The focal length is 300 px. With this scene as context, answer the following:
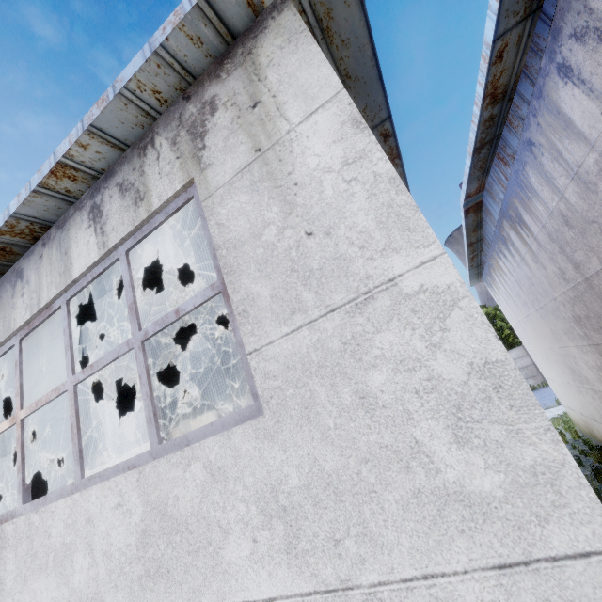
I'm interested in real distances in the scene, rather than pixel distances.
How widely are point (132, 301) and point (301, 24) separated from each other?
2.76 metres

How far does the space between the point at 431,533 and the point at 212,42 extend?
3865mm

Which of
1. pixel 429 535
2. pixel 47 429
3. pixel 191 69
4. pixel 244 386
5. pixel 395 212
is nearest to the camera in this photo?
pixel 429 535

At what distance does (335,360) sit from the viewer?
1.79 metres

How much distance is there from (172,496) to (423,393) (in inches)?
76.4

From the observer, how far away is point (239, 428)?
2021 millimetres

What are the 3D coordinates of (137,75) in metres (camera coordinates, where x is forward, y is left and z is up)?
(2.66, 1.44, 1.99)

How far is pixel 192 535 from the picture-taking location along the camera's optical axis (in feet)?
6.75

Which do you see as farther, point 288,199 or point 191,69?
point 191,69

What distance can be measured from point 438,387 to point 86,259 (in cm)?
362

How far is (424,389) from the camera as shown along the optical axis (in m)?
1.54

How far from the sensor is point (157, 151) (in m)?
2.98

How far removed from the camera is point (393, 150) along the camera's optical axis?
5.20 meters

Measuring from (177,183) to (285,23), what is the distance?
1581mm

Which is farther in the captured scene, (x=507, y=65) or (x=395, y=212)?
(x=507, y=65)

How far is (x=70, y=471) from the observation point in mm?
12977

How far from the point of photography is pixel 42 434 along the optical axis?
12.8 metres

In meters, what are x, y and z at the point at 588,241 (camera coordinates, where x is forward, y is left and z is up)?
(5.34, -5.09, 1.06)

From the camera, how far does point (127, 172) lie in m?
3.18

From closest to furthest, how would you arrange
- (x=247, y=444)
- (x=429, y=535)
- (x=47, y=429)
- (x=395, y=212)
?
(x=429, y=535)
(x=395, y=212)
(x=247, y=444)
(x=47, y=429)

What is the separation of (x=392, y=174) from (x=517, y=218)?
7.75 metres

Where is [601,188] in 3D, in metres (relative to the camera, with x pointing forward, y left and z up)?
(4.37, -4.36, 1.63)

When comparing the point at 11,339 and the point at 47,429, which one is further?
the point at 47,429
